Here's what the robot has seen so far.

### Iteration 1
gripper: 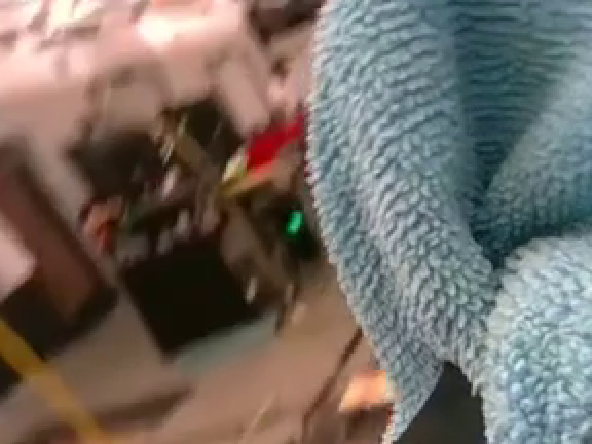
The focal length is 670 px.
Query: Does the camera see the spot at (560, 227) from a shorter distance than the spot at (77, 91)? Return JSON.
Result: {"estimate": true}

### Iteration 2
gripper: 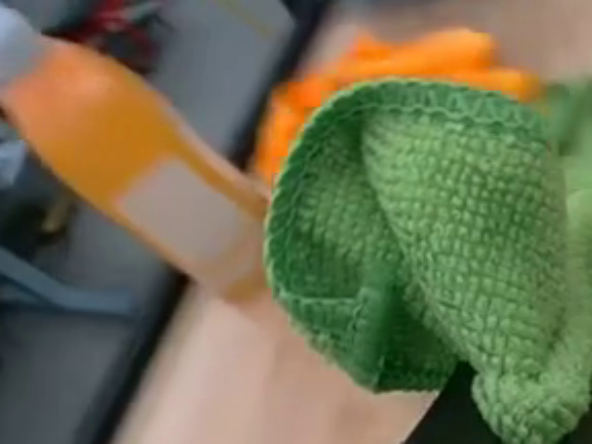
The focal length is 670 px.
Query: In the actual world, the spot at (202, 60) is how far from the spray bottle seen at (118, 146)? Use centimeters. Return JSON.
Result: {"estimate_cm": 269.1}
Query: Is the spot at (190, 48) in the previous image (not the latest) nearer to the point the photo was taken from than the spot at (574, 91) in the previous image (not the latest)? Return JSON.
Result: {"estimate": false}
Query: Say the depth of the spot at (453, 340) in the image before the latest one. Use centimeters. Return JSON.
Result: {"estimate_cm": 9.5}
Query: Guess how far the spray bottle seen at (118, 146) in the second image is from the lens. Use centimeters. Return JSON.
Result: {"estimate_cm": 40.8}
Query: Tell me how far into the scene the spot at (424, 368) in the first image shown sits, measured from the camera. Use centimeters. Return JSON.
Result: {"estimate_cm": 10.3}
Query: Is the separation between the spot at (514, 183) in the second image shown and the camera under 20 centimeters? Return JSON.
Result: {"estimate": true}
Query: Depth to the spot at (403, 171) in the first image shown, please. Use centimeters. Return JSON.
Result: {"estimate_cm": 10.1}
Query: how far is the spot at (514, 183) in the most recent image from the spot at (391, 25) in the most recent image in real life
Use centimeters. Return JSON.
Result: {"estimate_cm": 55.4}
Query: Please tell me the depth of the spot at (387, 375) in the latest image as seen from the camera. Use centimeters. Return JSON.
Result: {"estimate_cm": 10.7}
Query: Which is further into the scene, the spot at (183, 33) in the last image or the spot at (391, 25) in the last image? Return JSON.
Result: {"estimate": "spot at (183, 33) in the last image"}
